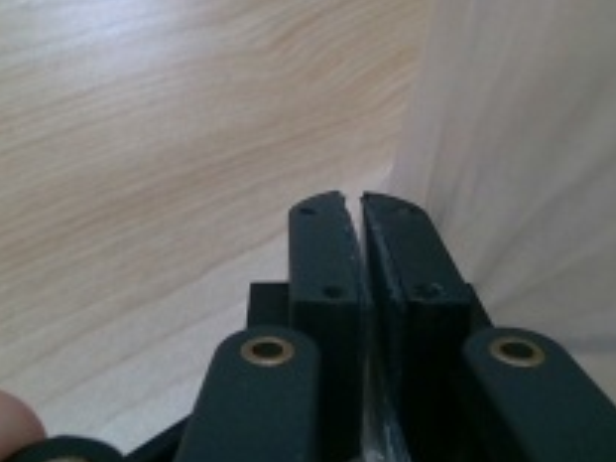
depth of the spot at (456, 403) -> roughly 8 cm
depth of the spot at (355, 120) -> roughly 16 cm
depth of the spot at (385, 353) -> roughly 8 cm
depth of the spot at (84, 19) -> roughly 17 cm
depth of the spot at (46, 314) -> roughly 13 cm
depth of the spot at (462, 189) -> roughly 16 cm
